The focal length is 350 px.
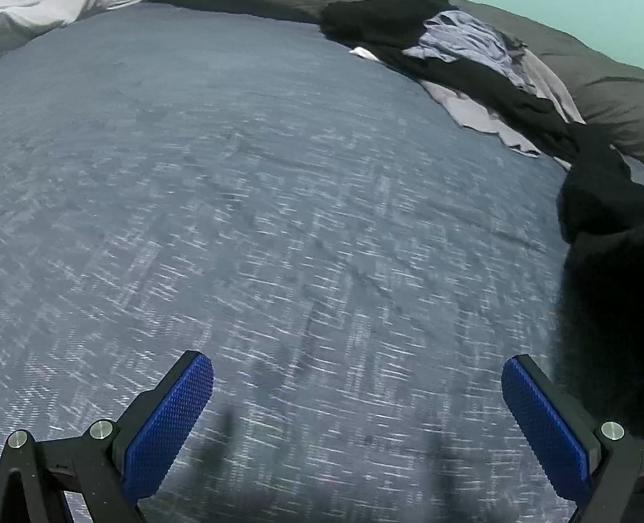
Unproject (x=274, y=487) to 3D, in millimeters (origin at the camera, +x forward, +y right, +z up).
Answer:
(140, -25, -106)

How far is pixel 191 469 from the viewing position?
136 millimetres

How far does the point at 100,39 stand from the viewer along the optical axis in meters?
0.478

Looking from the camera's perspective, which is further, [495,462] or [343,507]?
[495,462]

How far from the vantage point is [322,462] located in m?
0.153

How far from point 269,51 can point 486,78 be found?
37.0cm

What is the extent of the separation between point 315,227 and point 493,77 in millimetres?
473

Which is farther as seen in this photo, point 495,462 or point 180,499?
point 495,462

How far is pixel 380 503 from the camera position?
0.143 meters

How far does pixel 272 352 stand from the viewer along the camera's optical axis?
0.600ft

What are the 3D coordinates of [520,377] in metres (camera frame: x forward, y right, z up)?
(0.092, 0.060, -0.037)

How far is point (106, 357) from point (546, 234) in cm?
39.5

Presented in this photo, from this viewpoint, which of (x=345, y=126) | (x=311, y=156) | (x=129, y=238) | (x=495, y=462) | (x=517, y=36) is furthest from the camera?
(x=517, y=36)

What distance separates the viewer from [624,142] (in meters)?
0.641

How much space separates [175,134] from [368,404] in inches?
11.09

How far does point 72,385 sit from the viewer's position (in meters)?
0.141

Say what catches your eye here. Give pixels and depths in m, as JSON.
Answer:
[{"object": "blue-grey bedspread", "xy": [242, 203], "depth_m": 0.251}]

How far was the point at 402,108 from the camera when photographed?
1.437 ft
